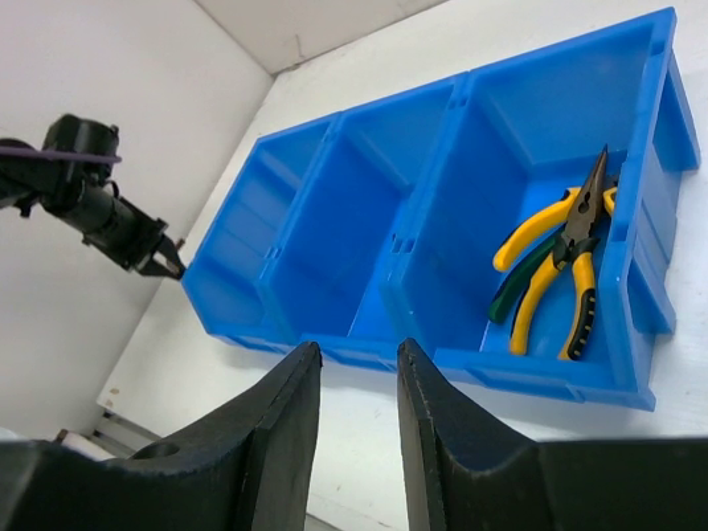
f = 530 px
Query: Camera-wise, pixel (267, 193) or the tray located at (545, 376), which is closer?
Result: tray located at (545, 376)
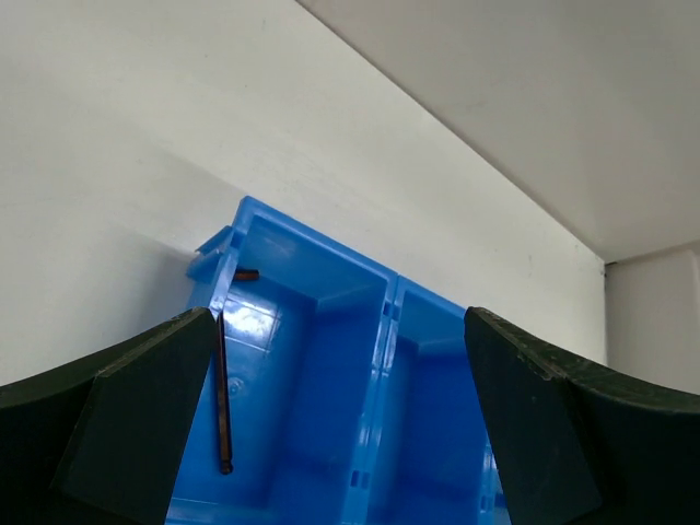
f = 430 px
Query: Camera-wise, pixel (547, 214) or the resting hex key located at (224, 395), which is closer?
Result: resting hex key located at (224, 395)
